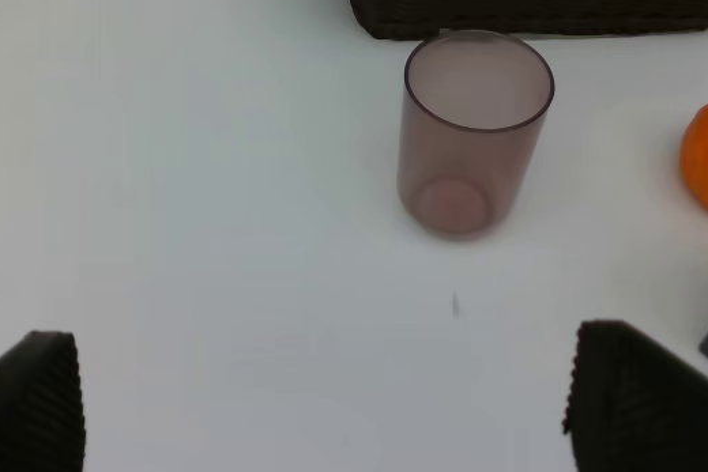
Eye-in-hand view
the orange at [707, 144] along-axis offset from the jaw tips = 29.7 centimetres
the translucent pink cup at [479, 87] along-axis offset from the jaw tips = 28.4 centimetres
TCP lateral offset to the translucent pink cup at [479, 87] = right by 8.5 centimetres
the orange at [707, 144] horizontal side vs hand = right
